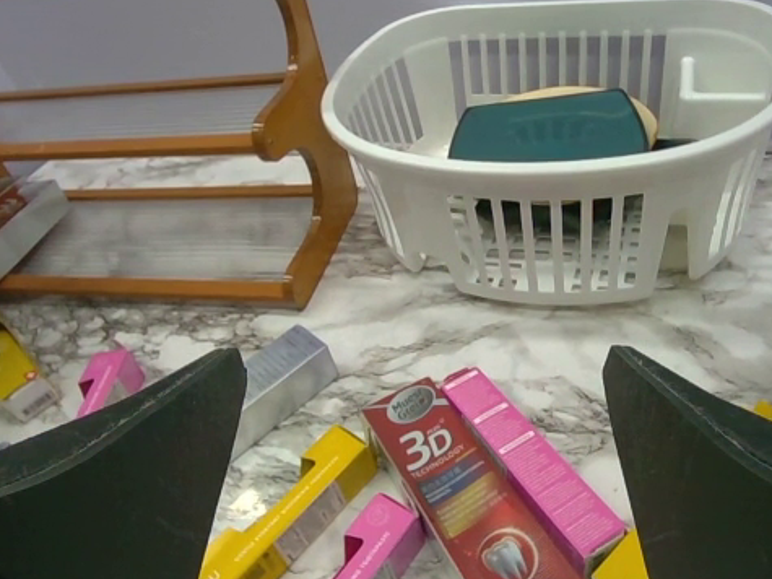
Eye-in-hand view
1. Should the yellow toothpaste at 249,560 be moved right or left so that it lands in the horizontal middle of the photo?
right
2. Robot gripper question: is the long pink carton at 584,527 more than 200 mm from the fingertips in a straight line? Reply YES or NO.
YES
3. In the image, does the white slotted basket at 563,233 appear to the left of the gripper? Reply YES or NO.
NO
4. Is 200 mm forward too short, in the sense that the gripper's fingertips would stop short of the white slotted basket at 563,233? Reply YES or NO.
YES
